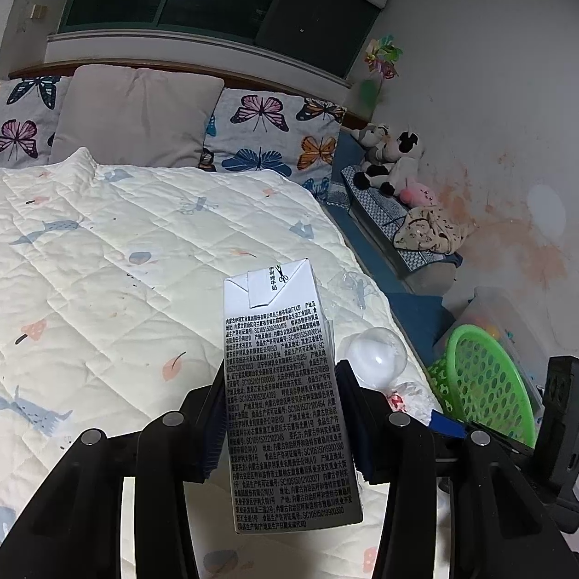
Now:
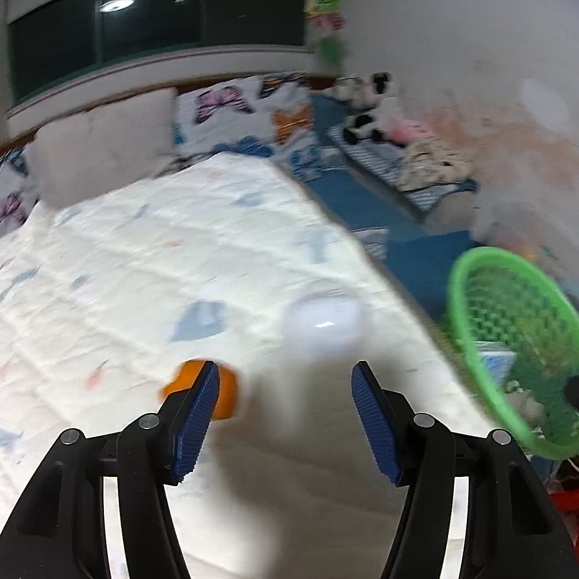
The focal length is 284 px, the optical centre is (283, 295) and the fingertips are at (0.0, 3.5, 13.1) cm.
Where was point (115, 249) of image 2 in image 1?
[177, 235]
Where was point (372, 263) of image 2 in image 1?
[393, 318]
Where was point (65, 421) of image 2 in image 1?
[135, 408]
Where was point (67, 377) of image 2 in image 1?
[134, 360]
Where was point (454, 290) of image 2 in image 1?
[448, 354]
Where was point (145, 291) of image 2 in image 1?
[217, 293]
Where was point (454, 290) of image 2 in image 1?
[449, 354]
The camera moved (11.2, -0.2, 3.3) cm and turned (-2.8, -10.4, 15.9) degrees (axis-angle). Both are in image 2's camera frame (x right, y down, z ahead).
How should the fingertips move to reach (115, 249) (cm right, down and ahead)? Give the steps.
Same point in image 1: (177, 235)
Lens distortion: too large to triangulate
Estimated depth ~ 27.9 cm
Right of the camera ~ -19.1 cm
Down from the camera ~ -5.2 cm
From the fingertips = (right, down, depth) - fingertips = (-19.1, -5.2, 27.9) - (0.0, 3.5, 13.1) = (-19.1, -8.7, 14.8) cm
Would the fingertips close on that exact spot? no
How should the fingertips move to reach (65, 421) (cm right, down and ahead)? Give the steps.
Same point in image 1: (135, 408)
Lens distortion: too large to triangulate
Estimated depth ~ 14.6 cm
Right of the camera ~ -15.9 cm
Down from the camera ~ 9.2 cm
From the fingertips = (right, down, depth) - fingertips = (-15.9, 9.2, 14.6) - (0.0, 3.5, 13.1) = (-15.9, 5.7, 1.5) cm
Would the fingertips close on that exact spot? no
